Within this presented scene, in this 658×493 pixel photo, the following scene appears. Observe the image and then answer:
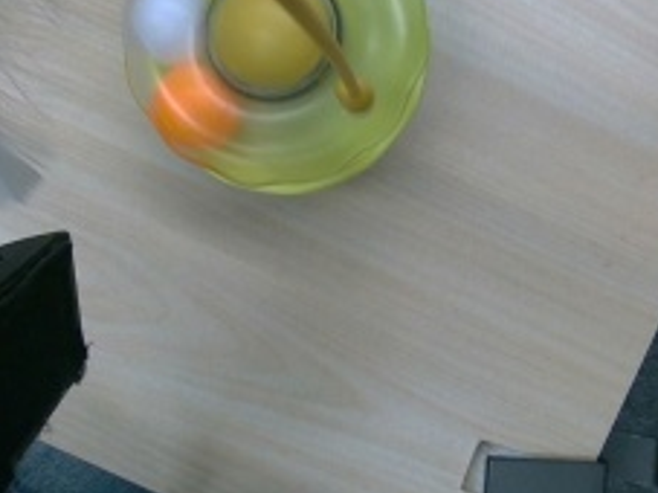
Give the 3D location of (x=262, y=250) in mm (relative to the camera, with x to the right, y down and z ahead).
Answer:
(-24, 1, 227)

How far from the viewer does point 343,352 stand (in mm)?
231

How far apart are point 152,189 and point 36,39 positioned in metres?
0.067

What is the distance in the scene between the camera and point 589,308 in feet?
0.764

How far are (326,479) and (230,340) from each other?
0.062 m

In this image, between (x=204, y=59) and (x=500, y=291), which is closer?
(x=204, y=59)

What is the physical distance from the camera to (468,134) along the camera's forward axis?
0.743 ft

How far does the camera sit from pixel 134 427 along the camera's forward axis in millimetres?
232

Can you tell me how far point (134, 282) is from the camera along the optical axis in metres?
0.227

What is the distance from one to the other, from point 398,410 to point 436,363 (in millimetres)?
22

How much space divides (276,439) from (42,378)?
0.162 m

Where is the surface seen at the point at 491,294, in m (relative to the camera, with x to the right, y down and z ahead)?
(0.059, 0.017, 0.231)

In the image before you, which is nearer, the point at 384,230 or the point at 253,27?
the point at 253,27

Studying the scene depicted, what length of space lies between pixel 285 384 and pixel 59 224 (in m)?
0.099

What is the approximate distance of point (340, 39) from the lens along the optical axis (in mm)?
167

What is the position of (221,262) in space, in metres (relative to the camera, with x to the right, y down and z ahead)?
(-0.038, 0.006, 0.227)

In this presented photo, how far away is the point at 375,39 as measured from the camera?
167 mm

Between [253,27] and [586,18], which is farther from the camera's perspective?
[586,18]

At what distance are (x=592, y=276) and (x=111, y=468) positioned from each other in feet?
0.621

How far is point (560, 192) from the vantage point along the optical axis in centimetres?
22.9

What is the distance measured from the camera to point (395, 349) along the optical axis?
23.2 cm
